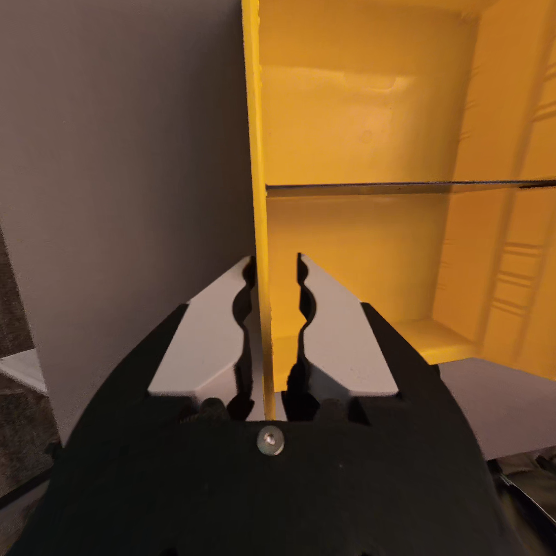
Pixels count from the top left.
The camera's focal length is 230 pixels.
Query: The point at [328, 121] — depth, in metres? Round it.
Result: Its depth is about 0.18 metres.
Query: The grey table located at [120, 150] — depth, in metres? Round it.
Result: Its depth is about 0.16 metres.
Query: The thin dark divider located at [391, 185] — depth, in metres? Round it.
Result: Its depth is about 0.15 metres.
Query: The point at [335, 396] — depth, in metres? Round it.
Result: Its depth is about 0.07 metres.
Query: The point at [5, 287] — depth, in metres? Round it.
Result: Its depth is about 0.79 metres.
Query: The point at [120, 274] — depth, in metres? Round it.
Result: Its depth is about 0.19 metres.
